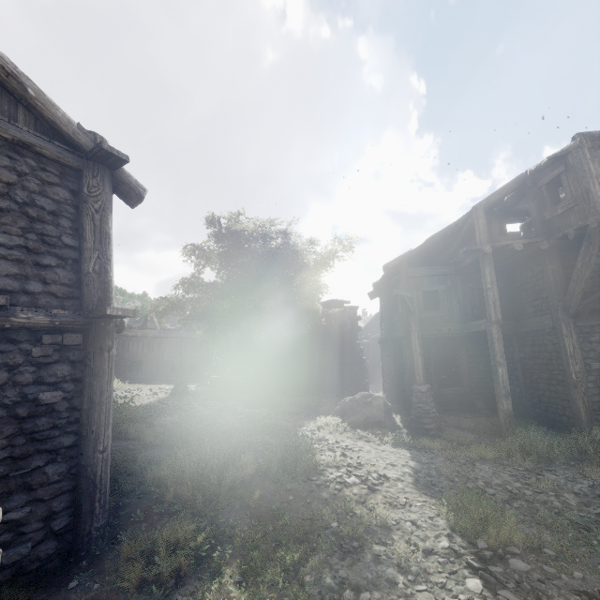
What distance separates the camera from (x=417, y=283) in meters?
13.9

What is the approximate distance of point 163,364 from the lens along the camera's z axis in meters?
33.2

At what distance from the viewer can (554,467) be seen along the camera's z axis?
7.46m

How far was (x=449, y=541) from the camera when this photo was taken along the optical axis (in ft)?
15.3

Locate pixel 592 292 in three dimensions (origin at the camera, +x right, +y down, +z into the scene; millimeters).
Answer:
(10300, -280, 10547)

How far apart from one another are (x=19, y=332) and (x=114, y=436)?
5.91 meters

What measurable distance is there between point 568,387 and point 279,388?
17247mm

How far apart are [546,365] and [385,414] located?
631cm

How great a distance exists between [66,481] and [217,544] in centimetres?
249

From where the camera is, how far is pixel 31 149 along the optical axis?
190 inches

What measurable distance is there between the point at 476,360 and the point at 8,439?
16.8 m

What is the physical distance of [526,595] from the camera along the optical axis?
3.64 metres

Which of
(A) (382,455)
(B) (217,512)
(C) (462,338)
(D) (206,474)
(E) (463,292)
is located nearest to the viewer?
(B) (217,512)

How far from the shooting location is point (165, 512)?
17.4 feet

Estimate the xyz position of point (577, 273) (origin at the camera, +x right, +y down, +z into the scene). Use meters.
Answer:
(9.05, -0.87, 9.77)

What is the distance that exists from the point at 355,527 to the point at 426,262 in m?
13.9

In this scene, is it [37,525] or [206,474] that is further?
[206,474]

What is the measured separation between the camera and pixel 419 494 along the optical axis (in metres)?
6.04

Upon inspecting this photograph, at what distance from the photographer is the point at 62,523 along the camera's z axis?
4.42 m

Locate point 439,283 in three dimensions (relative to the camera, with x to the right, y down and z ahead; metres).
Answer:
(6.39, -0.75, 13.77)

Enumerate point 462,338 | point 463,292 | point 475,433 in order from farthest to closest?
point 462,338 > point 463,292 > point 475,433

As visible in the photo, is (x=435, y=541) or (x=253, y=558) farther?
(x=435, y=541)

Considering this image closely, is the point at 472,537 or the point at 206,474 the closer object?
the point at 472,537
